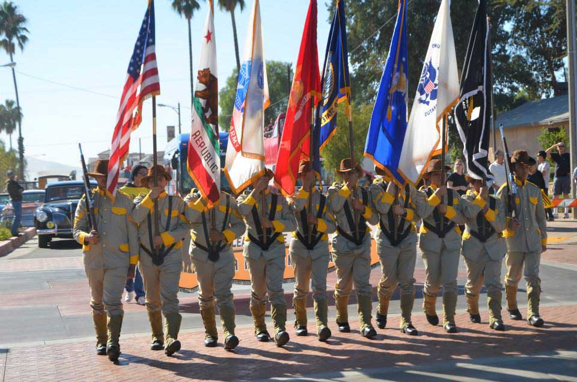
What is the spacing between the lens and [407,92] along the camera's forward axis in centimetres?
879

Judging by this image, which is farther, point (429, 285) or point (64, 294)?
point (64, 294)

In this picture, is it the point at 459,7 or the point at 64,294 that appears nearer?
the point at 64,294

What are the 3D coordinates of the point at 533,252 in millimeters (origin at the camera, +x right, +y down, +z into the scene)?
(2885, 726, 8414)

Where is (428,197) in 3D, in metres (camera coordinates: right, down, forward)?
(1.64, 0.08, 8.34)

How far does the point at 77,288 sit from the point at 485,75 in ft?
25.5

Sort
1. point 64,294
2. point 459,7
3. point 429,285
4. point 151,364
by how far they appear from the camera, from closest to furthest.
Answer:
point 151,364, point 429,285, point 64,294, point 459,7

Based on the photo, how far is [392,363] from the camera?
6.89 m

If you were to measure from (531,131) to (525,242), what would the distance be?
31949mm

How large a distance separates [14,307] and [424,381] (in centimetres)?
677

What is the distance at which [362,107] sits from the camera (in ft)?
154

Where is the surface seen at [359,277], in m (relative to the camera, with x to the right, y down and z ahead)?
(0.80, 0.98, 8.07)

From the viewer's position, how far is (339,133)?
46969 millimetres

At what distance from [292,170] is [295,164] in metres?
0.09

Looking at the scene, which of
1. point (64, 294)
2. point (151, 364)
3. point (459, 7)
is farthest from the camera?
point (459, 7)

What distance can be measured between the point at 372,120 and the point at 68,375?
14.5 ft

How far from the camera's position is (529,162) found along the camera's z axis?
8523 millimetres

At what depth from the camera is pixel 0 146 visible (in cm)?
7338

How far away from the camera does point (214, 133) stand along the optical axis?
7.98m

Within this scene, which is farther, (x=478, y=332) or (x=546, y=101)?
(x=546, y=101)

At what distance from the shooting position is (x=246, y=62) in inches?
331

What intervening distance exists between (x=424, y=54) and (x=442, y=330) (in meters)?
34.5

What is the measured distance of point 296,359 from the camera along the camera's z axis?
712cm
